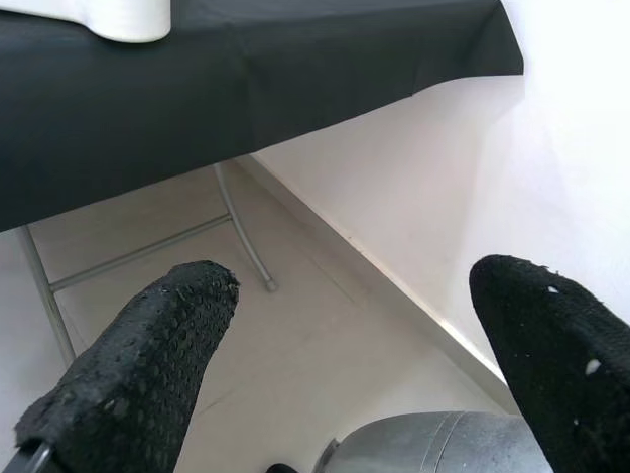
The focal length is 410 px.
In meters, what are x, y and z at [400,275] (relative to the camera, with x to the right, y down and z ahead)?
(0.227, 0.104, 1.078)

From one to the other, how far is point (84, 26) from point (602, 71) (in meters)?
0.627

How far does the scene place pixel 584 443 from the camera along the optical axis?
0.209ft

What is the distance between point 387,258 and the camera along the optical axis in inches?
43.03

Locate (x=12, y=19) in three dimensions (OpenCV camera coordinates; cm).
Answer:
(-19.6, -14.1, 26.5)

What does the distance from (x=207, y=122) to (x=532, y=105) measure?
0.547 meters

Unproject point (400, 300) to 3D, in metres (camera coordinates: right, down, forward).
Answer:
(0.229, 0.169, 1.084)

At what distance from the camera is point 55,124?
0.874 ft

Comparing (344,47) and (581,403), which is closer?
(581,403)

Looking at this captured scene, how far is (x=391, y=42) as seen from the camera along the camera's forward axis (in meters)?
0.416

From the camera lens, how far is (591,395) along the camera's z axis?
2.45 inches

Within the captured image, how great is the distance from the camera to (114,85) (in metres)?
0.275

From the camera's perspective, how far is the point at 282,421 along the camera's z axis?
86.4 cm

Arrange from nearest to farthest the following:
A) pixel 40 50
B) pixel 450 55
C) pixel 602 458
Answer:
1. pixel 602 458
2. pixel 40 50
3. pixel 450 55

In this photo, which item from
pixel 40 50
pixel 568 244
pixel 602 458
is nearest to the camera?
pixel 602 458

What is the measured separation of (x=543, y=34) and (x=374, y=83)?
340mm

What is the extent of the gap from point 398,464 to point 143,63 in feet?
1.065

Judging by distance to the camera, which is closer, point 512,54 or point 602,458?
point 602,458

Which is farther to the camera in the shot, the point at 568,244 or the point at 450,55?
the point at 568,244

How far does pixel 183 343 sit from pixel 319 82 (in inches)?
13.50

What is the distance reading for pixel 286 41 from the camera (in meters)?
0.337

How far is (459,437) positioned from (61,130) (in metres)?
0.325

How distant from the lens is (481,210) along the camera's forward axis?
804 millimetres
